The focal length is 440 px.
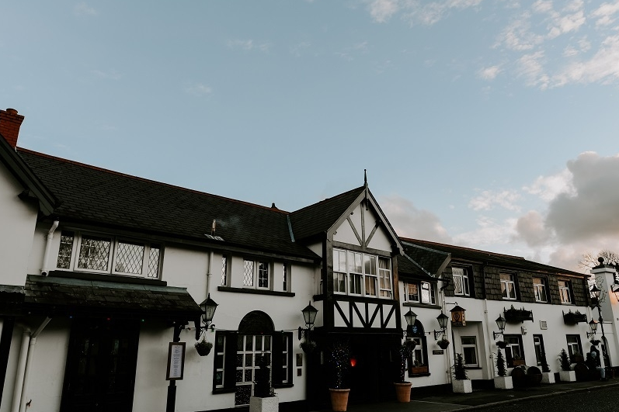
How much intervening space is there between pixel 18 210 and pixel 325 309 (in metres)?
10.2

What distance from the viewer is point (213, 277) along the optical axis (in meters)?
14.8

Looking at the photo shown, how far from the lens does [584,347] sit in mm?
27509

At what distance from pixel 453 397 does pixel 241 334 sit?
33.2 feet

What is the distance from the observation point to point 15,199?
10.8 m

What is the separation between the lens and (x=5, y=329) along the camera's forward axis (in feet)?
32.6

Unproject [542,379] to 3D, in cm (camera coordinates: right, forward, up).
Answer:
(1307, 2383, -977)

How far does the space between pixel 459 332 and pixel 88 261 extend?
18183 millimetres

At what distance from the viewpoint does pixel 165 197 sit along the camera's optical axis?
1722 centimetres

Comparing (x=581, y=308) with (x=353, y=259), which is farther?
(x=581, y=308)

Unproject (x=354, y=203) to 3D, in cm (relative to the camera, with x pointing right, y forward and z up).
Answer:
(195, 1881, 8)

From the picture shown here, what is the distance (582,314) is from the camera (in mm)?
27222

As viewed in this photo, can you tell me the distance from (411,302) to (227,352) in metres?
9.80

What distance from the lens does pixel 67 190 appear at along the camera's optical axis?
13958 mm

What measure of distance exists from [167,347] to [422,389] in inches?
478

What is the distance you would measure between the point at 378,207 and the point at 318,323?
5.98 meters

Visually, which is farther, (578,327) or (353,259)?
(578,327)

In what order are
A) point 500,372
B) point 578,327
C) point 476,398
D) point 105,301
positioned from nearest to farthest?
point 105,301, point 476,398, point 500,372, point 578,327

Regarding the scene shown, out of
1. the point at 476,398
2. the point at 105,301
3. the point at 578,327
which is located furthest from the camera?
the point at 578,327

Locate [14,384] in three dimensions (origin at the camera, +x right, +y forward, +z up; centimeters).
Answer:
(-699, 1066, -425)

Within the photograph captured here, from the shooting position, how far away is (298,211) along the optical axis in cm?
2151

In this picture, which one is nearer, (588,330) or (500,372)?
(500,372)

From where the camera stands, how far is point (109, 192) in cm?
1530
